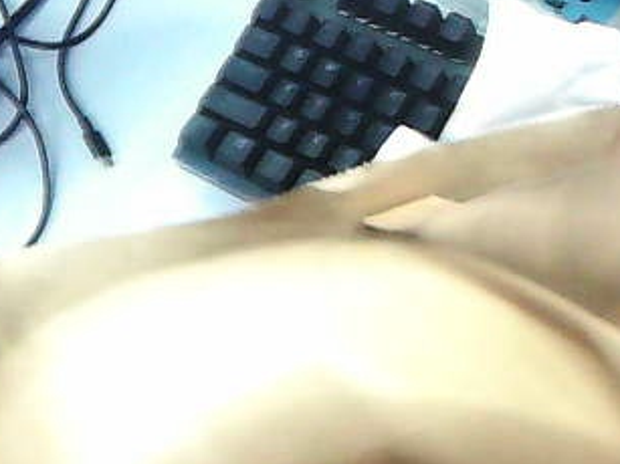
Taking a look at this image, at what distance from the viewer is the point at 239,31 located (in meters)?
0.55

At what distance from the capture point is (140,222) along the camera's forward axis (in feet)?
1.68

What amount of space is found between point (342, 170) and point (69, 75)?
189mm

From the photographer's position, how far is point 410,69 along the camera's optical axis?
48.5 cm

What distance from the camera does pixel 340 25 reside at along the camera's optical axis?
502mm

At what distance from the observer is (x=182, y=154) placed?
50.4 cm

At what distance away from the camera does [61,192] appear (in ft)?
1.71

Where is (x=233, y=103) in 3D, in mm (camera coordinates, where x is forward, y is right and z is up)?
(495, -41, 69)

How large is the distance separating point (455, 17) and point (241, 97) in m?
0.12

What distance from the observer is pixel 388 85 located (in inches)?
19.14

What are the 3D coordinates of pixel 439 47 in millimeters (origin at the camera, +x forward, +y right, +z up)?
(494, 68, 97)

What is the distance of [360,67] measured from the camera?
0.49m

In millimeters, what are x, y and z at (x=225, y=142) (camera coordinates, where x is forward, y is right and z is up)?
(489, -45, 48)

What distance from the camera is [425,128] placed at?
1.551 feet
